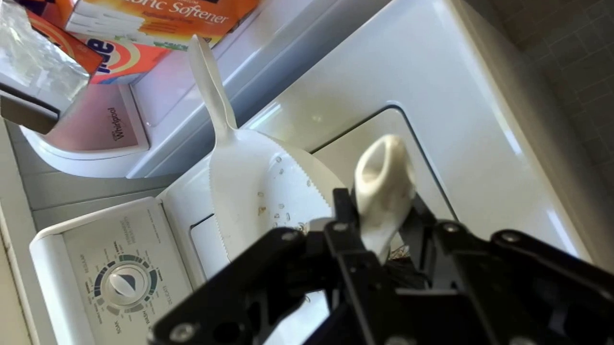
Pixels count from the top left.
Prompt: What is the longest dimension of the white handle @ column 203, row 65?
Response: About 13.1 cm.

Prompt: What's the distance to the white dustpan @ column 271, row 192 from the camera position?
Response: About 47.6 cm.

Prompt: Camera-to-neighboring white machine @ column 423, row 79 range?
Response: About 33.5 cm.

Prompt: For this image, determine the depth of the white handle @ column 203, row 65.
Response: About 41.6 cm.

